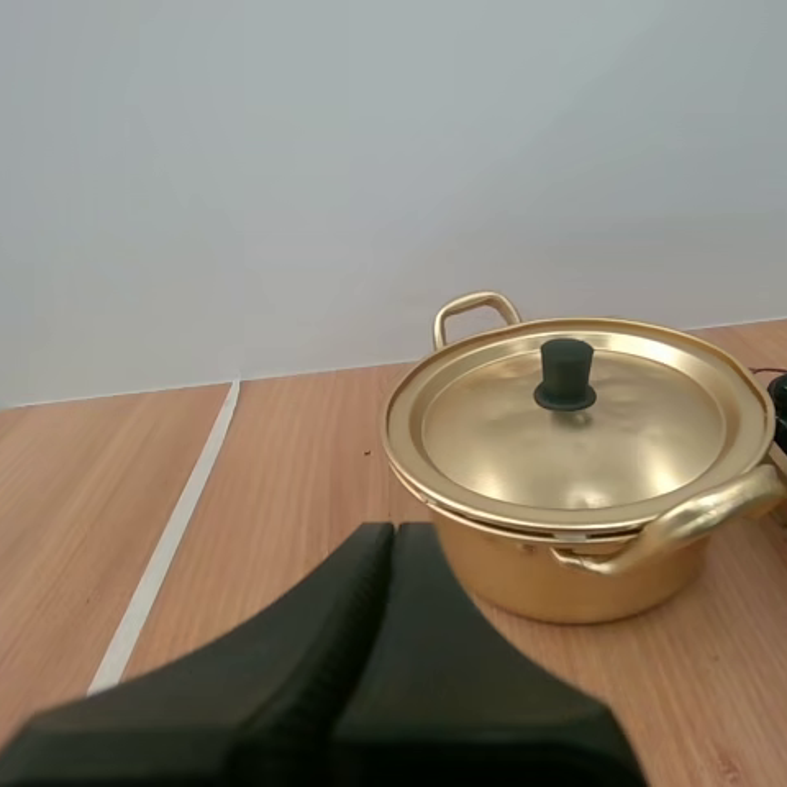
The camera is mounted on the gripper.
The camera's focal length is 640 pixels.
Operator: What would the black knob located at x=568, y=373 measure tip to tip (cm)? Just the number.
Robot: 3.2
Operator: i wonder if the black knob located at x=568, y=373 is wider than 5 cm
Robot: No
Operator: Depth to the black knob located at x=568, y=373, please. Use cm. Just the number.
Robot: 27.1
